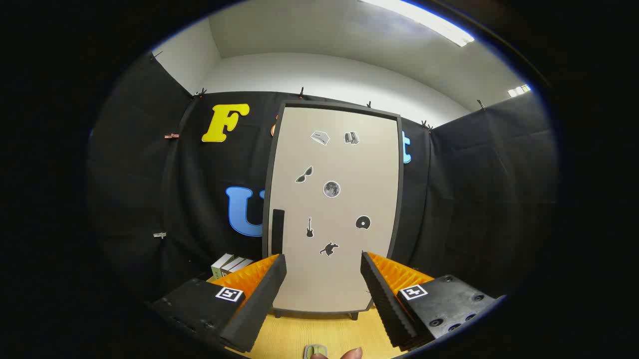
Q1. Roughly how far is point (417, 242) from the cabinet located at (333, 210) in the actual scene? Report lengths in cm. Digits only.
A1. 90.0

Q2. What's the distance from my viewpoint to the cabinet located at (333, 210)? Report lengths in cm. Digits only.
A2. 41.7

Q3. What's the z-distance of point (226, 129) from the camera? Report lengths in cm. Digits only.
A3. 81.2

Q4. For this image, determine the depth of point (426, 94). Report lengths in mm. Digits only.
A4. 1238

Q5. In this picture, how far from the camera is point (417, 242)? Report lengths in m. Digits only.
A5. 0.942

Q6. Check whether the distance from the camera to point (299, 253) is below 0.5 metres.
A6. Yes.

